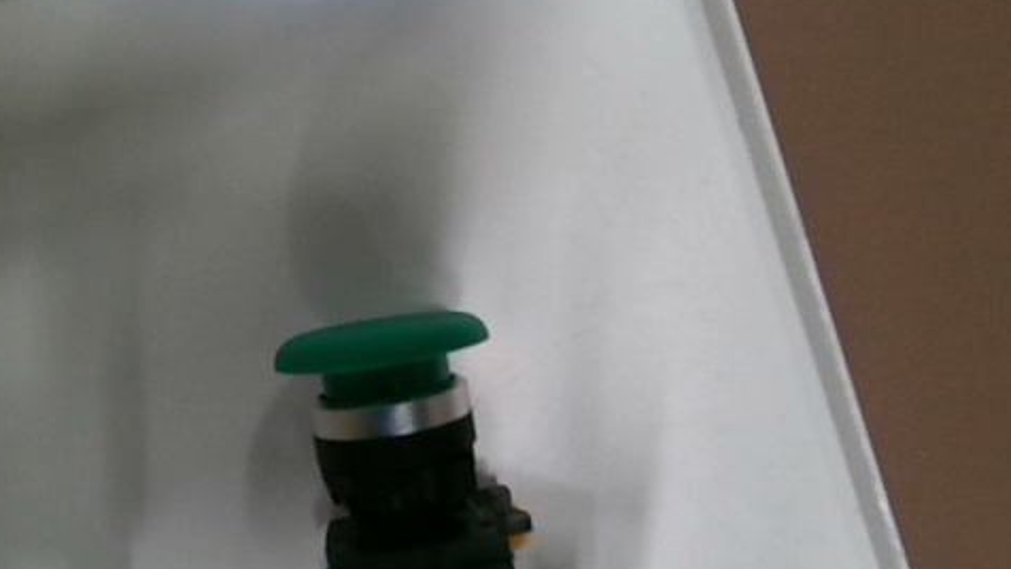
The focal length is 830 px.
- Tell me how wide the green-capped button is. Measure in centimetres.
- 1.5cm
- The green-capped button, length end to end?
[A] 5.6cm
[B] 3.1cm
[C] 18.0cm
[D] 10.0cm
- B
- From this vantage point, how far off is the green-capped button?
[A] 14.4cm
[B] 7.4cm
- A
